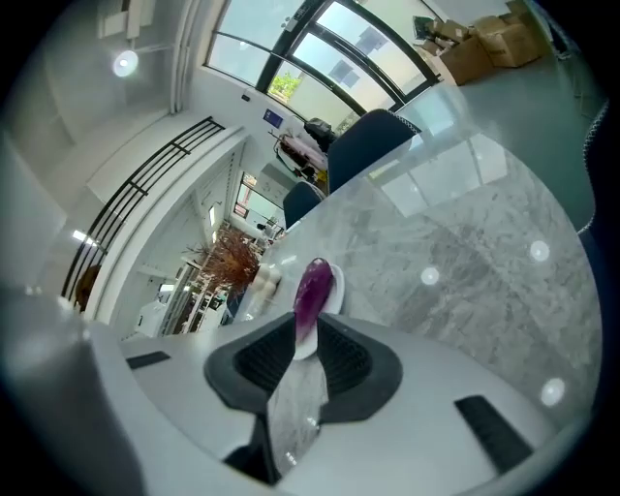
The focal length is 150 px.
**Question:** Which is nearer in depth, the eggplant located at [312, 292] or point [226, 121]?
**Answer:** eggplant located at [312, 292]

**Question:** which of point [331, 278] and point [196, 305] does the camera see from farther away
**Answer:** point [196, 305]

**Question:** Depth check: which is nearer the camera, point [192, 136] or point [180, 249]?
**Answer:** point [192, 136]

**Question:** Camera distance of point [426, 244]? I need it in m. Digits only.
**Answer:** 0.14

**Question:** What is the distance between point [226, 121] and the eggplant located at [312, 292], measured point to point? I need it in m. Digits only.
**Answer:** 4.78

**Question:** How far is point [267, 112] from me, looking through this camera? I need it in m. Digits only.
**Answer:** 2.58

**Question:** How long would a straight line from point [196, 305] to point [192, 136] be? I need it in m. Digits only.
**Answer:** 3.79

